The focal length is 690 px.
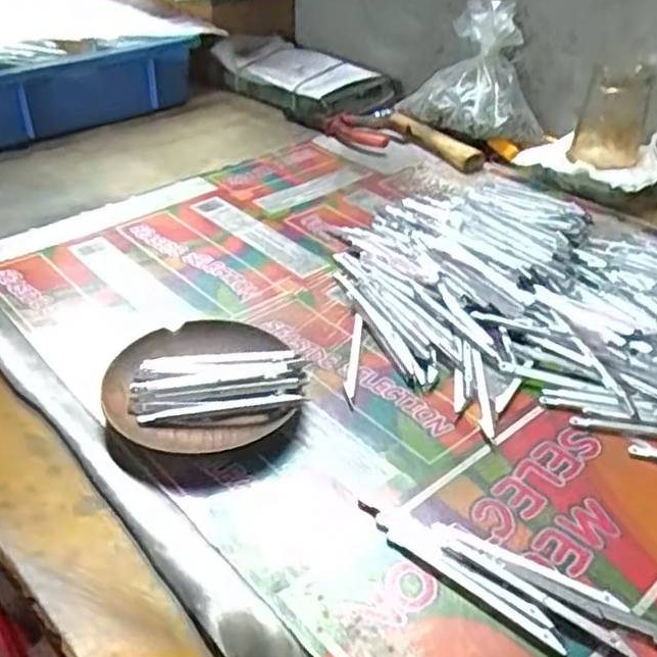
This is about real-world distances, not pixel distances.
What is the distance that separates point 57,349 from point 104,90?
0.40 m

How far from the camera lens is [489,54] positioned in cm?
68.4

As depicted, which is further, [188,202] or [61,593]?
[188,202]

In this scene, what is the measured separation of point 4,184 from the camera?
60.9 centimetres

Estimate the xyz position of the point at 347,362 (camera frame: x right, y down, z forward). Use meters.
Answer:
(0.012, 0.022, 0.432)

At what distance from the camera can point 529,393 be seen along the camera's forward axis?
1.369 ft

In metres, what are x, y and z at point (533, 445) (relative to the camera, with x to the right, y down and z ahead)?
(0.113, 0.065, 0.383)

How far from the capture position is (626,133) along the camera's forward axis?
2.013 feet

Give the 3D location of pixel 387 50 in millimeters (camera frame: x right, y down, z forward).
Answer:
(69, -332, 846)

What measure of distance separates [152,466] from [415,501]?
13.7 cm

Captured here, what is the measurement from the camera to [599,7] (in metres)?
0.63

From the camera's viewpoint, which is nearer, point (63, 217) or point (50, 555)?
point (50, 555)

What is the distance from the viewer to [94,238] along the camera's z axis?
54.7cm

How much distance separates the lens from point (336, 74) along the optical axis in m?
0.77

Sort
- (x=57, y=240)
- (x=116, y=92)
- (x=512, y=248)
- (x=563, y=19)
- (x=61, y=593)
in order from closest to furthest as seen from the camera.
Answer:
(x=61, y=593)
(x=512, y=248)
(x=57, y=240)
(x=563, y=19)
(x=116, y=92)

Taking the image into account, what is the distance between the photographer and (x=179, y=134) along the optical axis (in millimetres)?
734

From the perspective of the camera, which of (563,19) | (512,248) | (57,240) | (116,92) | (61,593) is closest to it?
(61,593)

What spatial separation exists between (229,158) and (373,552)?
0.46 metres

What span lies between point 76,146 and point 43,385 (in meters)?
0.38

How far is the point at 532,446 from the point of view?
0.38 meters

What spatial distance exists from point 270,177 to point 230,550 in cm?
41.5

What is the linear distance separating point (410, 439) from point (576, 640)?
134 millimetres
